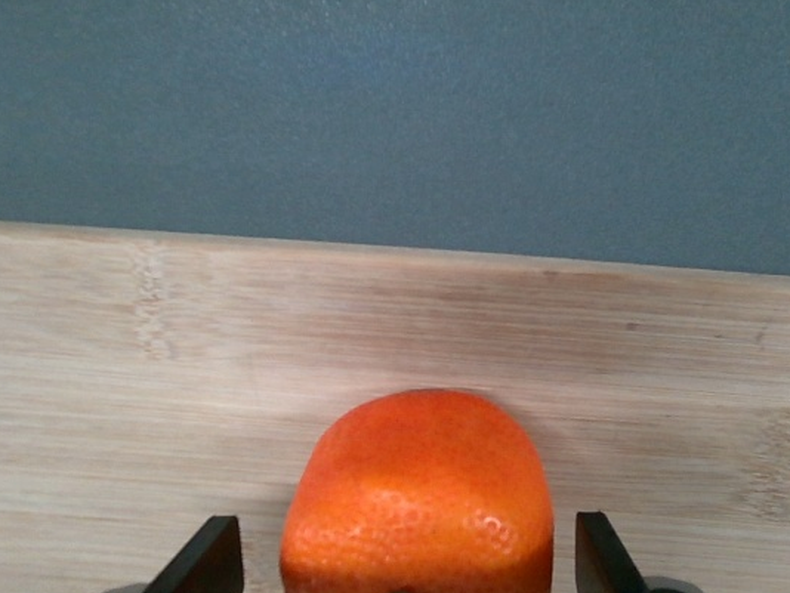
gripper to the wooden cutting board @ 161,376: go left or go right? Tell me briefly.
Compared with the jaws, the wooden cutting board @ 161,376 is off to the left.
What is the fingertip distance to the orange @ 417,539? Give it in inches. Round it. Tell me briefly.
The orange @ 417,539 is located 2 inches from the end effector's fingertips.
